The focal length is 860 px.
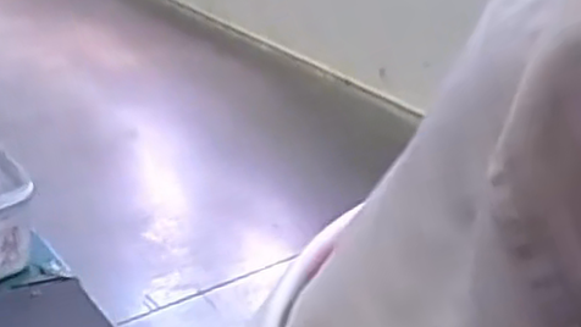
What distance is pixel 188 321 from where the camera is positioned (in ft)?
5.581

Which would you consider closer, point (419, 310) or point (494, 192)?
point (494, 192)

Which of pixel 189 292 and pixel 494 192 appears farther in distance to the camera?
pixel 189 292

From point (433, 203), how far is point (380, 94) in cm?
263.3

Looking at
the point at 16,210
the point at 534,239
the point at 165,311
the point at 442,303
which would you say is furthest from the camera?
the point at 165,311

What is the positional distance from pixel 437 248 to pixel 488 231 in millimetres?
22

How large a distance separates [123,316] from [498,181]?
1681 millimetres

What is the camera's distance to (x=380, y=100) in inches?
110.09

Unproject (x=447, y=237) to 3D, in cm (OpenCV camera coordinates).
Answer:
(3.8, 1.8, 21.5)

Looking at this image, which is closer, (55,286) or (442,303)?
(442,303)

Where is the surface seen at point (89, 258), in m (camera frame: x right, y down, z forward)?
(-0.449, 0.211, 1.881)

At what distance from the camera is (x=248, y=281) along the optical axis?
184.6cm

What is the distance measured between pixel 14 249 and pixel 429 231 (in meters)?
0.428

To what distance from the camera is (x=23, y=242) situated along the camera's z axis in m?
0.590

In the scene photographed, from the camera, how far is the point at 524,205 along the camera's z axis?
18.8 cm

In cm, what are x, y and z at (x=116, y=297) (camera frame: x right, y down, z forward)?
(-37.5, 28.9, 181.7)

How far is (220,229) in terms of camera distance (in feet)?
6.910

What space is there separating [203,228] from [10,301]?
1537 mm

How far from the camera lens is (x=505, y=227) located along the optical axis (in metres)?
0.192

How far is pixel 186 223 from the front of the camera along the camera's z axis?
6.860 feet

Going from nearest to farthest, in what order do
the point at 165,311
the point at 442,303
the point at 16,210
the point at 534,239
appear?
the point at 534,239 → the point at 442,303 → the point at 16,210 → the point at 165,311

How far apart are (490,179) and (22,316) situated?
0.432 metres

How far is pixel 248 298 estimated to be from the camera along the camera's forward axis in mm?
1814
